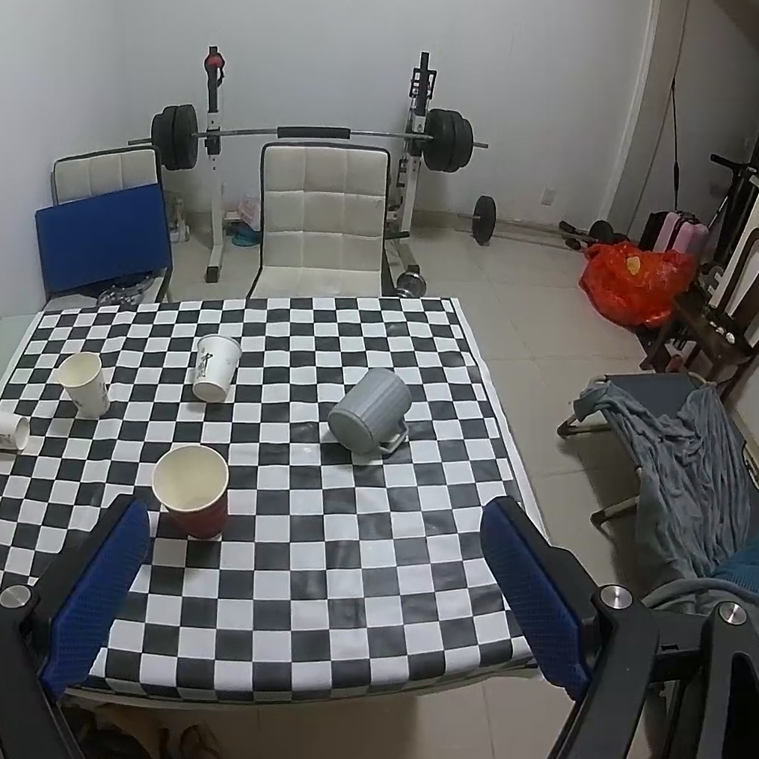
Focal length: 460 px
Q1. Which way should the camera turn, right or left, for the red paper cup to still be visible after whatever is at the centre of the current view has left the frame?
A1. Left.

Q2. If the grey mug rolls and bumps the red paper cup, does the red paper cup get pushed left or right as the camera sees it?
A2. Left.

